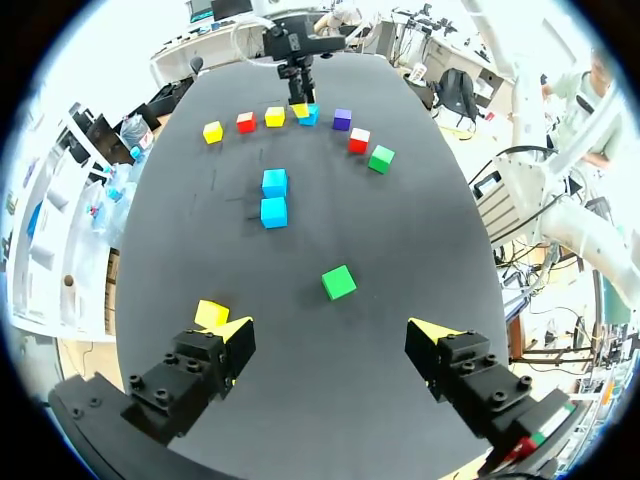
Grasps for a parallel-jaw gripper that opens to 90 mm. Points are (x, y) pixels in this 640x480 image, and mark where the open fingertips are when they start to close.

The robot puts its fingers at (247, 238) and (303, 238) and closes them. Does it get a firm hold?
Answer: No

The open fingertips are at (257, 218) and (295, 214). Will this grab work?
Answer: Yes

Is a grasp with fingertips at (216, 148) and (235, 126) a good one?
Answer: No

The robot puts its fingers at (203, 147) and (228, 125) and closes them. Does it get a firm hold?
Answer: Yes

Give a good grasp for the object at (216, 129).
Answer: [[203, 138], [227, 131]]

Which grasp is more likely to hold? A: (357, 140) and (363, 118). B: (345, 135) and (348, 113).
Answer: B

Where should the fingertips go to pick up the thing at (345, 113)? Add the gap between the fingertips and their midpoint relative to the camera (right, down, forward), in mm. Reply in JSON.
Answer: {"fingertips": [[328, 121], [355, 125]], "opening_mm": 51, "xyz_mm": [24, -230, 353]}

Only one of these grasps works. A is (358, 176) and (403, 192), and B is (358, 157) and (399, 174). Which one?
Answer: B

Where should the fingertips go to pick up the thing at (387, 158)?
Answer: [[365, 156], [394, 169]]

